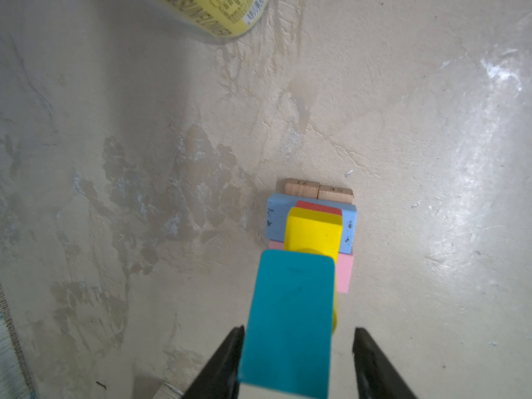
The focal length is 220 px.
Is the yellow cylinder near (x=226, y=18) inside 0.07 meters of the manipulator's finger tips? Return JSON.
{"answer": false}
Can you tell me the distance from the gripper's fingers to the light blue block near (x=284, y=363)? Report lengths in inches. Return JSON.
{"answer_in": 0.9}
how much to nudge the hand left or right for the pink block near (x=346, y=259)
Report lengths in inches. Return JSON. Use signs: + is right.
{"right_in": 1.3}
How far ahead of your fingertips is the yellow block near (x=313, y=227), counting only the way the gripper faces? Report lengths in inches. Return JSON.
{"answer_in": 1.5}
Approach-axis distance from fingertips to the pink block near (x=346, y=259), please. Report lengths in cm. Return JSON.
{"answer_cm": 5.5}
